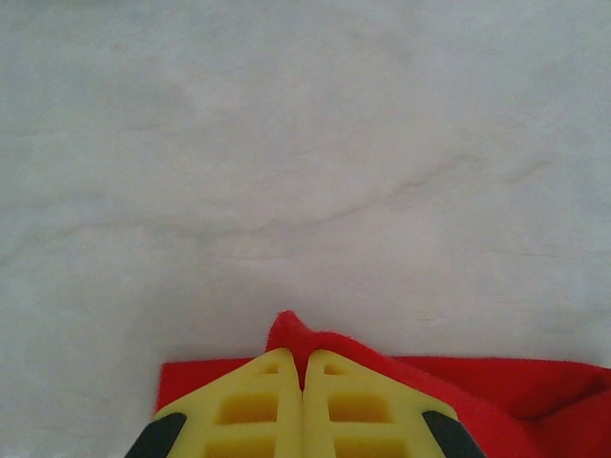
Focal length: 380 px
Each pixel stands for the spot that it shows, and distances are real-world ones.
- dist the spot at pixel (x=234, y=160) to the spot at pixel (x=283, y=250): 52 millimetres
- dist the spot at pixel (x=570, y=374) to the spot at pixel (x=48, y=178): 311 millimetres
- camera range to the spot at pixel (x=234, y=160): 190 millimetres
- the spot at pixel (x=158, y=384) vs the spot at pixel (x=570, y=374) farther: the spot at pixel (x=570, y=374)
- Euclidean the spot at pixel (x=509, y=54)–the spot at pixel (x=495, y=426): 232 millimetres
